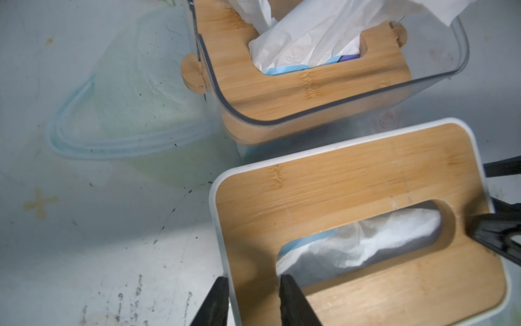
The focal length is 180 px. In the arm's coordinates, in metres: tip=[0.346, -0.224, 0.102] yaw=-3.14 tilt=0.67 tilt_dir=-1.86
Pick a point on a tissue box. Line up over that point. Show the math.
Tissue box: at (270, 107)
Spot straight below the gripper: (254, 278)
Gap right in the picture ≈ 0.014 m
Gap up in the picture ≈ 0.097 m
Picture right, in the arm's axes = (cos(yaw), sin(yaw)) = (cos(-3.14), sin(-3.14)) = (-1.000, -0.002)
Picture up, in the arm's axes = (-sin(yaw), cos(yaw)) = (0.002, -1.000)
Move = gap right * picture right + gap up * picture up = 0.014 * (-1.000, -0.002) + 0.097 * (0.002, -1.000) = (-0.014, -0.097) m
Target = tip + move = (0.346, -0.224) + (-0.014, -0.097) = (0.332, -0.321) m
Length of the move = sqrt((-0.014)^2 + (-0.097)^2) = 0.098 m
Lined up to begin with (within 0.02 m)? 0.098 >= 0.02, so no
